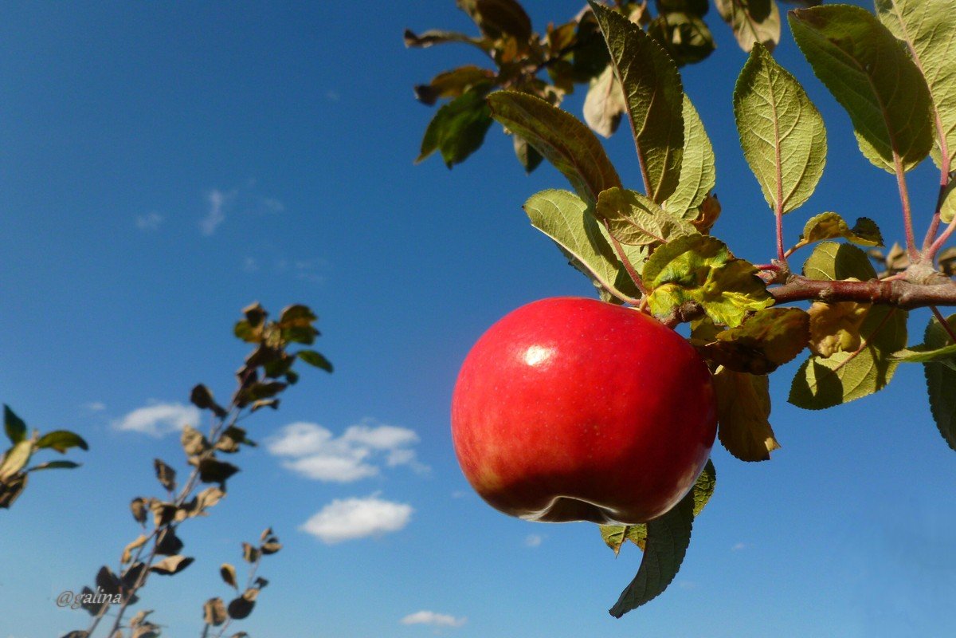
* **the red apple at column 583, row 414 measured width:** 8 centimetres
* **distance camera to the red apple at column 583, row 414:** 25 centimetres
